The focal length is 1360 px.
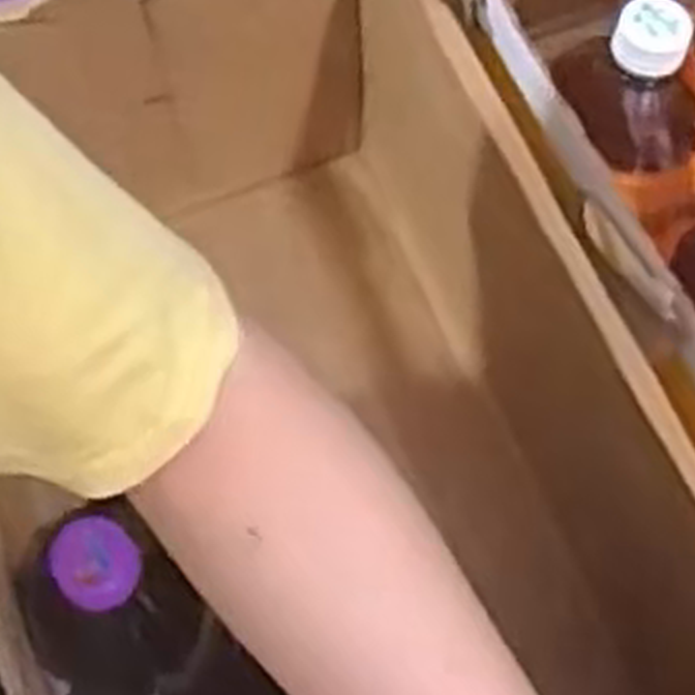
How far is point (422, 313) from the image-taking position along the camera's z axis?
746mm

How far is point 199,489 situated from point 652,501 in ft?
0.866

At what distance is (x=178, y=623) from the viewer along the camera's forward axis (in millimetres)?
520

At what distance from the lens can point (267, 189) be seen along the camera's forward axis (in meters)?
0.776

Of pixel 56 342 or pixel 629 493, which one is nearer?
pixel 56 342

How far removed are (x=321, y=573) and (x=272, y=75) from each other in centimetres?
36.9

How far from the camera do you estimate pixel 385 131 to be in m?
0.773

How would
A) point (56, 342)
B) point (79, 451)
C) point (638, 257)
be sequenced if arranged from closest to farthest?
1. point (56, 342)
2. point (79, 451)
3. point (638, 257)

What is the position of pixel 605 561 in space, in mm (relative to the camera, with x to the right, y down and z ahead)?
(120, 100, 628)

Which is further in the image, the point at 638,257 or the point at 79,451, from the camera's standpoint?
the point at 638,257

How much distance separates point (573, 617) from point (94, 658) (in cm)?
24.9

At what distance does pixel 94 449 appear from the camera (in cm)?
36.9

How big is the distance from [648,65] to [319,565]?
0.282m

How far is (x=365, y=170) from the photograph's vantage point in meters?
0.774

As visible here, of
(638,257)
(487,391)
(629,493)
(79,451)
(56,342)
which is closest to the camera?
(56,342)

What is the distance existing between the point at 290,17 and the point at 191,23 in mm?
48

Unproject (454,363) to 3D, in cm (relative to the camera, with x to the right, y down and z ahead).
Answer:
(5.8, 0.9, 73.2)

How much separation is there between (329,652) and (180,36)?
367mm

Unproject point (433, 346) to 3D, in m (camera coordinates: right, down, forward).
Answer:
(0.047, 0.000, 0.740)

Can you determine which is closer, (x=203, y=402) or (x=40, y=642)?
(x=203, y=402)

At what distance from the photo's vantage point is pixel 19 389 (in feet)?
1.110

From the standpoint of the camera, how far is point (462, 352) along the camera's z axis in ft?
2.402

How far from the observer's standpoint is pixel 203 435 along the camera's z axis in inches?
14.88
